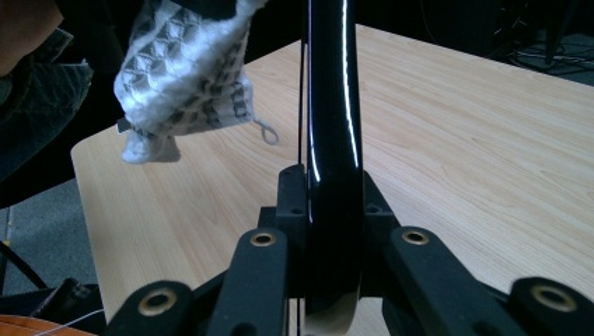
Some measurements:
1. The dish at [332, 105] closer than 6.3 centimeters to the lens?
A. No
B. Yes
A
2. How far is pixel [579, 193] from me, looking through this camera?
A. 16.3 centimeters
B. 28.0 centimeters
B
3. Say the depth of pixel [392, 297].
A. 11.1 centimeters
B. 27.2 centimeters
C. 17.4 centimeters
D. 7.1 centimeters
D
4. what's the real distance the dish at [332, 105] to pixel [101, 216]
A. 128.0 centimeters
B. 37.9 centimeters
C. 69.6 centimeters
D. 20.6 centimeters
B
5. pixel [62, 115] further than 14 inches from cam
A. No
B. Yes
A
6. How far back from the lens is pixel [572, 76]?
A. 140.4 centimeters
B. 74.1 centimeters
A
